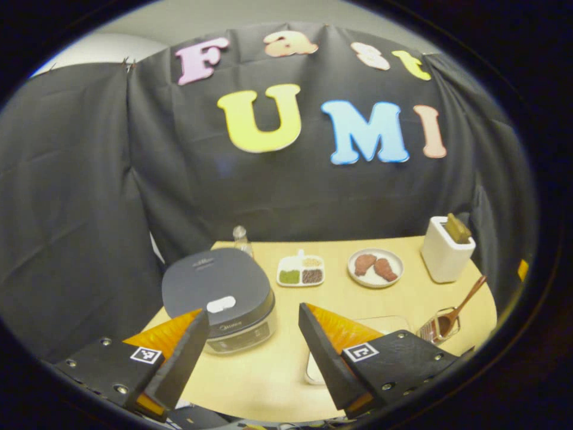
**Could you estimate how far the grey rice cooker at pixel (219,298) is from the camera?
A. 30.1 inches
B. 19.4 inches
C. 12.5 inches**
C

**Tell me the distance between the spot at pixel (165,112) and the grey rice cooker at pixel (219,298).
A. 37.2 inches
B. 18.1 inches**
A

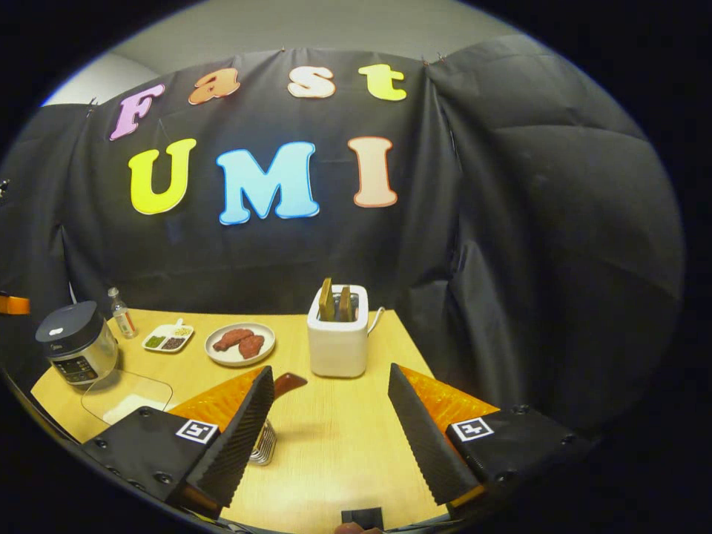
**Could you estimate how far the white toaster at pixel (339,330) is from the camera?
A. 4.1 inches
B. 8.4 inches
C. 17.2 inches**
C

**Tell me the distance between the spot at pixel (417,147) and the white toaster at pixel (339,330).
A. 33.8 inches
B. 17.4 inches
C. 127.0 inches
D. 65.5 inches**
A

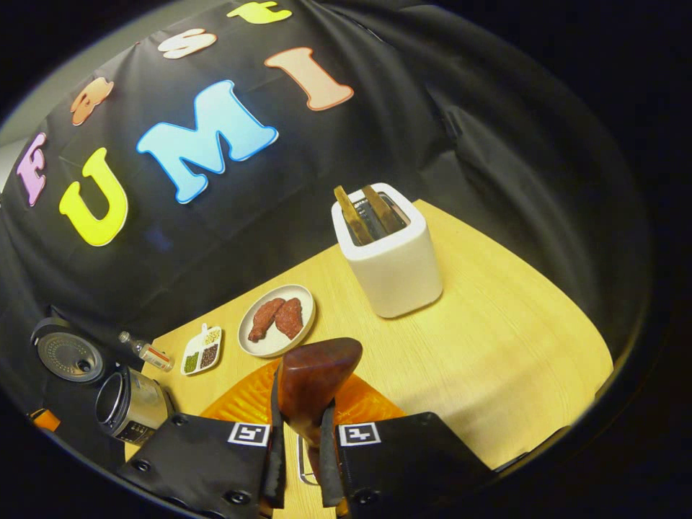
**Could you estimate how far the spot at pixel (391,175) is from the camera?
A. 27.9 inches
B. 40.8 inches**
A

**Tell me the distance between the spot at pixel (428,338) and the spot at pixel (469,164).
A. 54.5 inches
B. 25.7 inches**
B

